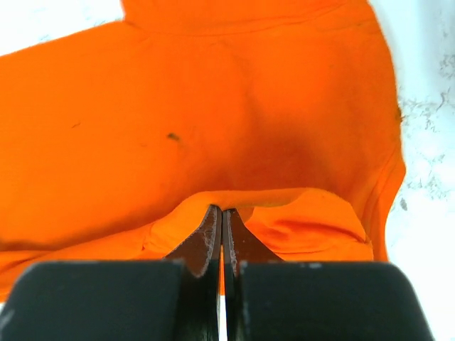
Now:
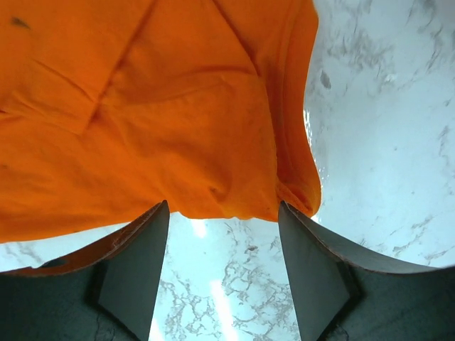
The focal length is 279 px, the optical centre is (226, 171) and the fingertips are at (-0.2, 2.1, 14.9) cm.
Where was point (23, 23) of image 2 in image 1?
[175, 137]
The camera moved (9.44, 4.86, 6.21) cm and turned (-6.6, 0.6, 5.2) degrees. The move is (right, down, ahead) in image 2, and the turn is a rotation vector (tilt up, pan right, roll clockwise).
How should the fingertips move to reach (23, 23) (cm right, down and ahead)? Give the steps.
Same point in image 1: (175, 137)
Lens distortion: small
Corrected for the turn = (175, 137) rotated by (6.6, -0.6, -5.2) degrees = (167, 109)
Parallax in x = 167 - 23 = 144 px
Pixels from centre = 167 - 226 = -59 px
Depth = (focal length * move right - pixels from centre * move ahead) / parallax = (279 * 9.44 - (-59) * 6.21) / 144 = (2633.76 - (-366.39)) / 144 = 3000.15 / 144 = 20.8 cm
Right of the camera ≈ -15.3 cm
Down from the camera ≈ -11.2 cm
From the fingertips = (right, down, depth) - fingertips = (-15.3, -11.2, 20.8) - (-0.2, 2.1, 14.9) = (-15.1, -13.3, 5.9) cm
Would closing now pinch that exact spot? no
